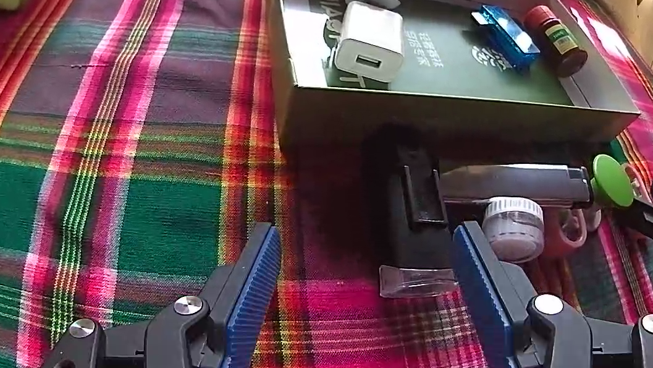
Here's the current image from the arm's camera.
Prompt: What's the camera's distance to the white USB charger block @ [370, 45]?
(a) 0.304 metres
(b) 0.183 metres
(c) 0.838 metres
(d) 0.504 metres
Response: (b)

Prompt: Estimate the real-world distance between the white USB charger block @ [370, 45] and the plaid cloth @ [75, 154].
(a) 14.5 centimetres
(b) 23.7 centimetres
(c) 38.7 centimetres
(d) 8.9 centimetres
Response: (a)

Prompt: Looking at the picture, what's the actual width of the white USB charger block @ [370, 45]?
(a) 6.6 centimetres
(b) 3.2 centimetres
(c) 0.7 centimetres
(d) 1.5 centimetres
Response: (b)

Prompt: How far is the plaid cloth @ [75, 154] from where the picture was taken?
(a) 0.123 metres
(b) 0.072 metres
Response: (a)

